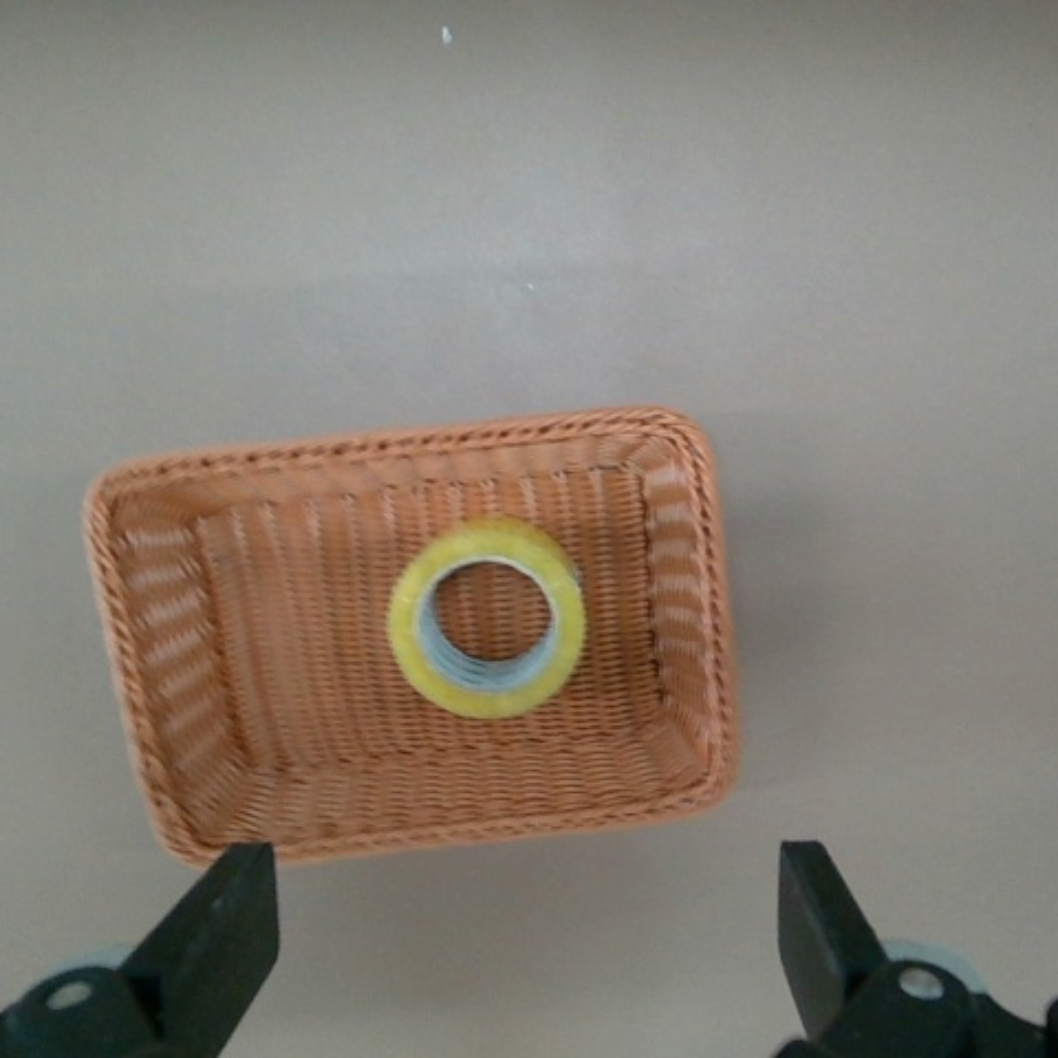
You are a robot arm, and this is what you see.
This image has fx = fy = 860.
**Question:** Please, the length of the brown basket seen at (x=247, y=563)? Use cm. Just the number.
**Answer:** 34.4

**Question:** teleop here, will the brown basket seen at (x=247, y=563) fit between the pads at 19 cm open? Yes or no?
**Answer:** no

